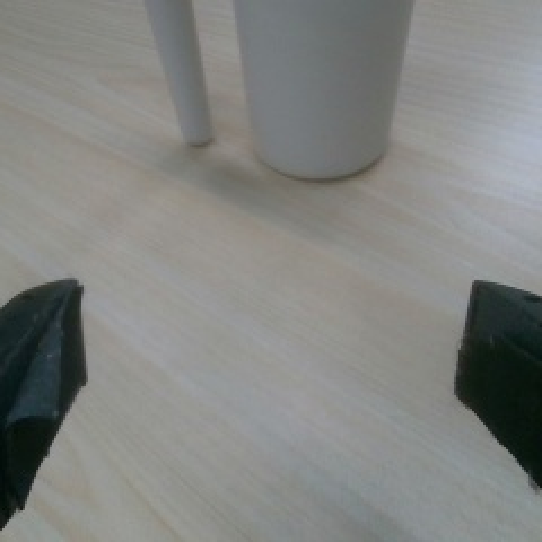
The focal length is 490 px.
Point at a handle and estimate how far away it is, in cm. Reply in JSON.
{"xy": [190, 105], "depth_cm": 24.7}
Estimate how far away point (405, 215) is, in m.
0.217
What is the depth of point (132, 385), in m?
0.181
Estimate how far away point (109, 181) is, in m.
0.261
